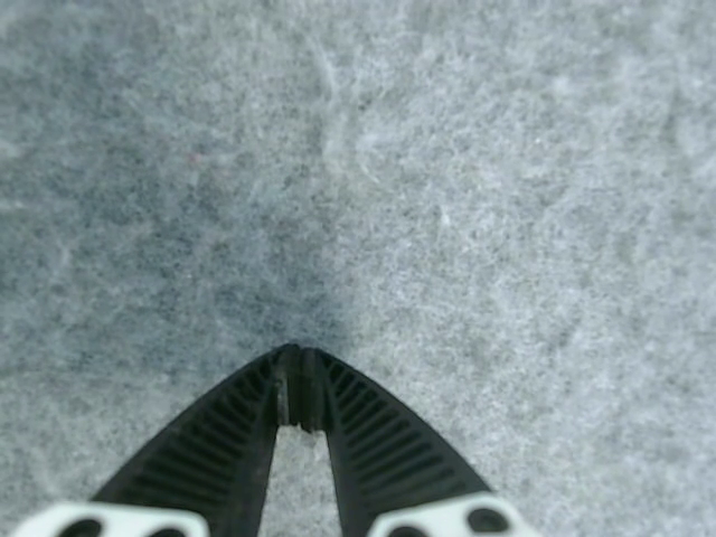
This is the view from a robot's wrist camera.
Tell me the distance from the viewpoint to the surface at (251, 246).
Answer: 11.9 centimetres or so.
Tell me the distance from the viewpoint to the surface at (474, 167).
Answer: 11.5 centimetres or so.
Tell me the distance from the viewpoint to the surface at (394, 125).
Answer: 11.5 centimetres or so.
Tell me the distance from the viewpoint to the surface at (514, 397).
Answer: 12.2 centimetres or so.
Tell me the distance from the viewpoint to the surface at (458, 293).
Answer: 11.9 centimetres or so.
